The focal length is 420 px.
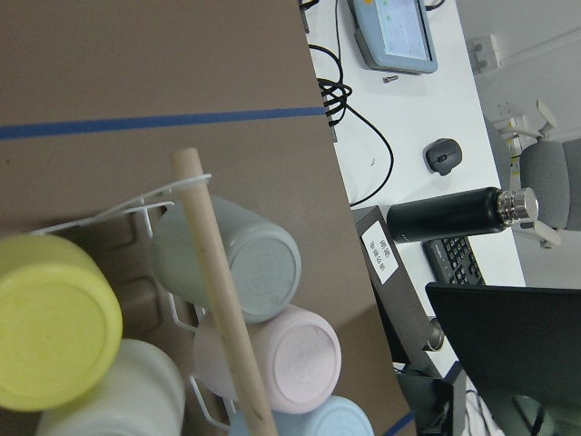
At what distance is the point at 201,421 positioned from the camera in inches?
14.11

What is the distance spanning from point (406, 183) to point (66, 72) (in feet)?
1.999

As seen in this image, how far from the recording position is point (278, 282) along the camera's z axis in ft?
0.776

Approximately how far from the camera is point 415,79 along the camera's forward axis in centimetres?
86.6

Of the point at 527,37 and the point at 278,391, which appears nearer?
the point at 278,391

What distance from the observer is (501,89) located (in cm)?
214.7

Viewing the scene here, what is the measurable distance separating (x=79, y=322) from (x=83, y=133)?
21.3 cm

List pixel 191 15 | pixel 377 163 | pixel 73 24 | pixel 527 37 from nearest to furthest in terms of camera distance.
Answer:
pixel 73 24 → pixel 191 15 → pixel 377 163 → pixel 527 37

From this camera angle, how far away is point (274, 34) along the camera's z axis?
48.2 centimetres

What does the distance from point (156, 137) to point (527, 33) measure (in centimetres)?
219.9

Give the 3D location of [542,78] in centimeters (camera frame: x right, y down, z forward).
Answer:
(120.3, -66.2, 200.7)

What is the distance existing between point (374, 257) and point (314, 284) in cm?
15.8

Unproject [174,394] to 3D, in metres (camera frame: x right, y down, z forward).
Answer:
(-0.063, 0.096, 0.226)

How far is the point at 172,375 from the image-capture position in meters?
0.238

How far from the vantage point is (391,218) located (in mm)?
732

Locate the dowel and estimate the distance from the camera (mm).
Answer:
(222, 301), 196 mm

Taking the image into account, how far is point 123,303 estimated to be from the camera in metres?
0.330

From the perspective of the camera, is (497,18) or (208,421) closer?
(208,421)
